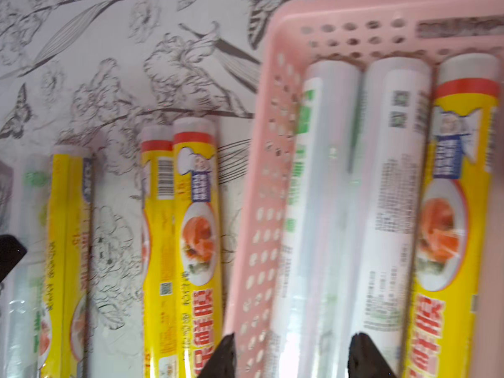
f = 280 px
**how far till the fingertips are even with the pink basket at pixel (374, 33)
Answer in a sentence.**
The gripper's remaining advance to be level with the pink basket at pixel (374, 33) is 5.8in.

**Can you see if the pink basket at pixel (374, 33) is left of the fingertips? Write 1 for yes and 0 for no.**
0

**up or down, tool frame, gripper line to the pink basket at pixel (374, 33), how far
Answer in a sentence.**
The vertical component of the pink basket at pixel (374, 33)'s offset from the gripper axis, in the wrist image, is 3.6in up.

